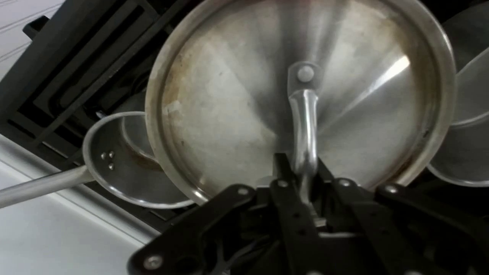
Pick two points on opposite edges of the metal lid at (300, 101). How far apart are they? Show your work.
Real size ≈ 18.5 cm
Opposite edges: (146, 101), (454, 101)
Apparent size = 454 - 146 = 308 px
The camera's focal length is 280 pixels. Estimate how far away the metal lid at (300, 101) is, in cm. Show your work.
Distance from the camera = focal length · real size / apparent size = 280 · 18.5 / 308 = 16.8 cm
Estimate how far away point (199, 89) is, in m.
0.173
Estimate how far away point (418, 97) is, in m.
0.171
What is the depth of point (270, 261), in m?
0.084
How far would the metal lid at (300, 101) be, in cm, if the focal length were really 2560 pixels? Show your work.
Distance from the camera = focal length · real size / apparent size = 2560 · 18.5 / 308 = 153.8 cm
